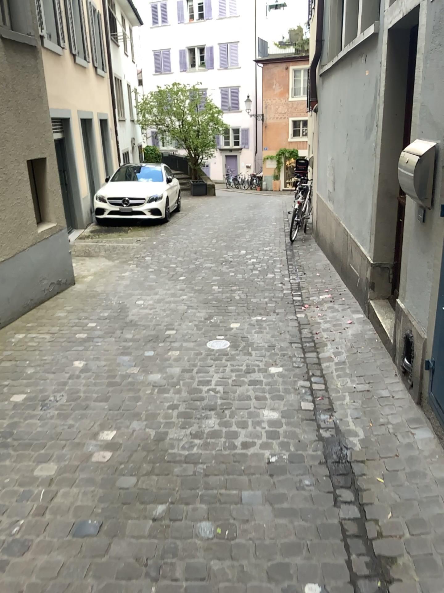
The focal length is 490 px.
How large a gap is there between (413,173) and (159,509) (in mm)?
2102

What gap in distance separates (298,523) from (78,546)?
907 millimetres

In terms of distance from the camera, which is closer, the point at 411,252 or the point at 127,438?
the point at 127,438

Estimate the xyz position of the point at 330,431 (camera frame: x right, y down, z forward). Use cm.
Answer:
(61, 78, 276)

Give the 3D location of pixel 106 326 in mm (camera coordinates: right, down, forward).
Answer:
(-1032, 329, 4449)

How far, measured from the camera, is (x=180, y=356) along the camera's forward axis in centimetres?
379

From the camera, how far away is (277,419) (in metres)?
2.90

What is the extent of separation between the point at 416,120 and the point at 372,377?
1.61 metres

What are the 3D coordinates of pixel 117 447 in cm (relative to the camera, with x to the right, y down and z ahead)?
(-56, 85, 266)

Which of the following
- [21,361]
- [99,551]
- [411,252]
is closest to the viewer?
[99,551]

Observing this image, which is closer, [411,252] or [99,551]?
[99,551]

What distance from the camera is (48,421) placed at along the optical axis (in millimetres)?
2922

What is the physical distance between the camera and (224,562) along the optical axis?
6.22 feet

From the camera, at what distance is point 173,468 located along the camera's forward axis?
248cm

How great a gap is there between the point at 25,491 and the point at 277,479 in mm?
1194

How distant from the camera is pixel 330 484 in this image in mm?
2320

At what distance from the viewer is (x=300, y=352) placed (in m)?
3.83

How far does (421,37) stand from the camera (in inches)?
106

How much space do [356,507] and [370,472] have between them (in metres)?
0.25

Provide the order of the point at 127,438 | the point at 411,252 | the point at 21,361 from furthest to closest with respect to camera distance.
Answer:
1. the point at 21,361
2. the point at 411,252
3. the point at 127,438

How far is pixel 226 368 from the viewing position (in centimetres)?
358

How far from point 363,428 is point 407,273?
1.03 m

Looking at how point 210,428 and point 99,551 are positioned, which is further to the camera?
point 210,428
